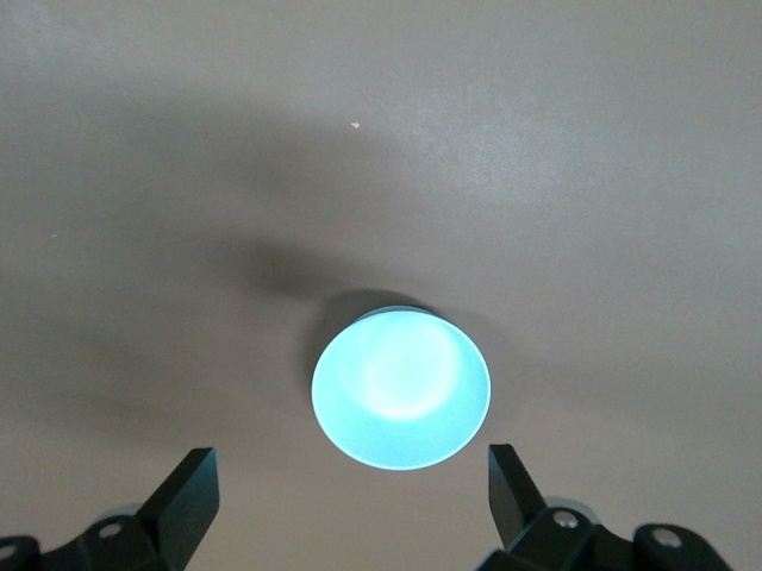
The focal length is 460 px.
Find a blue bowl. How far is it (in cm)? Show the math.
Location: (400, 381)
Edges: (342, 332), (459, 449)
Apparent span = sqrt((459 - 342)^2 + (449 - 332)^2) = 165 px
Actual span ≈ 11.6 cm
Distance = focal length * actual span / apparent span = 460 * 11.6 / 165 = 32.3 cm
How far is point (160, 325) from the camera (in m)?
0.338
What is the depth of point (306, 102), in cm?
29.5
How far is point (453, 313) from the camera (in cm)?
33.7
